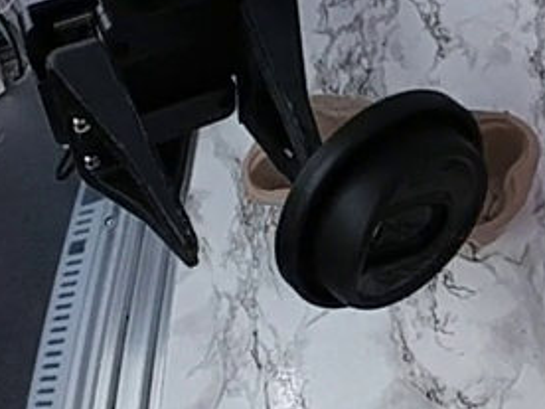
How far are the spot at 397,390 and the spot at 64,121 from each other in m?
0.26

How far are the spot at 145,188 and the spot at 36,178 from each other in m?
0.52

How far are the spot at 145,295 and the spot at 490,390 from each other in m?
0.28

